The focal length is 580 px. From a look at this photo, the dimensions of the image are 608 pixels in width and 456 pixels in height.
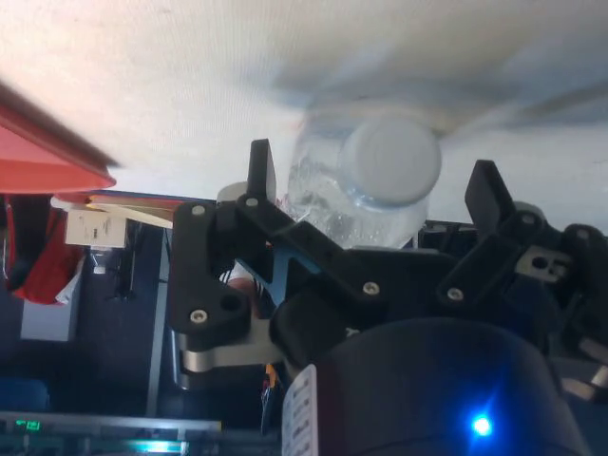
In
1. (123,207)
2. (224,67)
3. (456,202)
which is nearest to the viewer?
(224,67)

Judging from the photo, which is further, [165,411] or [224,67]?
[165,411]

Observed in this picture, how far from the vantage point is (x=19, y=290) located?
248.1 cm

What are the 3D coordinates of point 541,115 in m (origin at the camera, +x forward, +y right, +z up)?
(0.237, 0.096, 0.050)

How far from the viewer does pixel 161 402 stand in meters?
4.442

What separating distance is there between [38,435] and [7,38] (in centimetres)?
481.0

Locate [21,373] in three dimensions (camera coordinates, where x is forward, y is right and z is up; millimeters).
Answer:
(4377, -2135, -1019)

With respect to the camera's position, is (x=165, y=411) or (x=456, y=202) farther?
(x=165, y=411)

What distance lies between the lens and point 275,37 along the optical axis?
175 mm

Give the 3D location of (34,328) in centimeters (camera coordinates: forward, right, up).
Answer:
(436.5, -203.0, -67.4)

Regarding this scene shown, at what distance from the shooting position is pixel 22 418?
14.206ft

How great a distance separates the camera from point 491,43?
0.165m

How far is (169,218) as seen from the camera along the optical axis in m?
1.348

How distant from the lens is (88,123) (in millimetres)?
327

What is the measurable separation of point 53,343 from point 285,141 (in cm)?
455.0

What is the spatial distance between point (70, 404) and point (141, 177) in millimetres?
4358

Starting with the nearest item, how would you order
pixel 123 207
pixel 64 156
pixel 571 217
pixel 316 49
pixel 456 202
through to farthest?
pixel 316 49 → pixel 64 156 → pixel 456 202 → pixel 571 217 → pixel 123 207

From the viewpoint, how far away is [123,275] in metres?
4.434

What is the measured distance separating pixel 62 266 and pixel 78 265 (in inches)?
4.09

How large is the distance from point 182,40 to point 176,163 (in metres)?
0.284

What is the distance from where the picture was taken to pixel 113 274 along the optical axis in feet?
14.546

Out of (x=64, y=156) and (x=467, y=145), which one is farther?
(x=64, y=156)

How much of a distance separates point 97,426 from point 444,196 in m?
4.403
